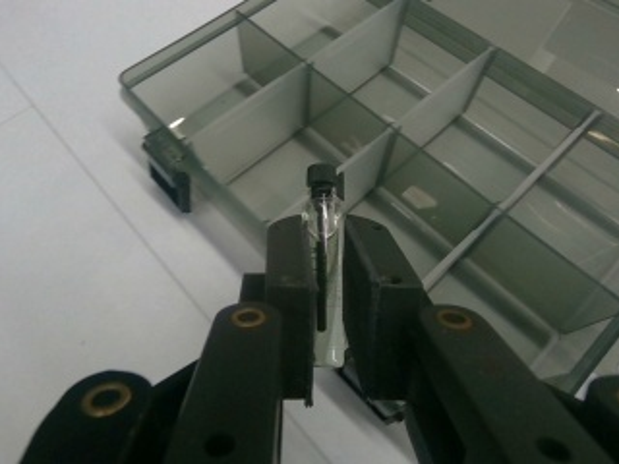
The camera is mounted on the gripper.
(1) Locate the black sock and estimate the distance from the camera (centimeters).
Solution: no black sock in view
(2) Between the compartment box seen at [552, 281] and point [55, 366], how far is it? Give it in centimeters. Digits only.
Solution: 18.8
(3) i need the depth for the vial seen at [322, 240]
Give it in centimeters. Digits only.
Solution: 9.5
